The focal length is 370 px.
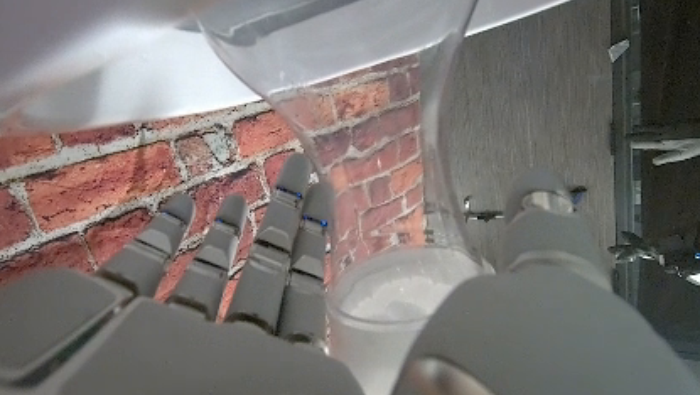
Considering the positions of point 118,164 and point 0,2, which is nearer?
point 0,2

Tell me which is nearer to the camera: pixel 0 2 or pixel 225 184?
pixel 0 2

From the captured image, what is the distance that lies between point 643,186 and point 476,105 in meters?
0.732

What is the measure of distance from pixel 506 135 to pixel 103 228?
71.17 inches

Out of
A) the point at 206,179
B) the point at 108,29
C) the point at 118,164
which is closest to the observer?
the point at 108,29

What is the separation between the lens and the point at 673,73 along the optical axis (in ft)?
5.328

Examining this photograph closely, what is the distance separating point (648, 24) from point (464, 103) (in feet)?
2.180

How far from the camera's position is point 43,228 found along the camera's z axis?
372 millimetres

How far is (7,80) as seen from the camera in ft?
0.192

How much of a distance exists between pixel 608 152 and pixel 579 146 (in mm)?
104

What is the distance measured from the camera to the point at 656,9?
63.14 inches

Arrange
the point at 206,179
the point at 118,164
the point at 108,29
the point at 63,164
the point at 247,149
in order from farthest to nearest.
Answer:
1. the point at 247,149
2. the point at 206,179
3. the point at 118,164
4. the point at 63,164
5. the point at 108,29

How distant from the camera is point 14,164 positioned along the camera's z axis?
356 millimetres

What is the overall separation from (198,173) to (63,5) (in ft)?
1.642

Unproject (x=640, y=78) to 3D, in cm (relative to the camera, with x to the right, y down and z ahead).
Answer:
(110.4, -41.4, 166.3)

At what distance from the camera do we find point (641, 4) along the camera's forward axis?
5.308 feet

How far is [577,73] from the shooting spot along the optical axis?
1.733 m

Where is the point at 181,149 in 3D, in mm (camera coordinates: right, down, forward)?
(-236, -62, 502)

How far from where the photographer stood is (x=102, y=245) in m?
0.416

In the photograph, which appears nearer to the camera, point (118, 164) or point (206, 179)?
point (118, 164)

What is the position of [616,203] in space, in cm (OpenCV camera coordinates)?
(112.7, 3.5, 178.8)

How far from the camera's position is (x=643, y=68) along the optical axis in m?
1.653

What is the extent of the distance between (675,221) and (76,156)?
2.104m
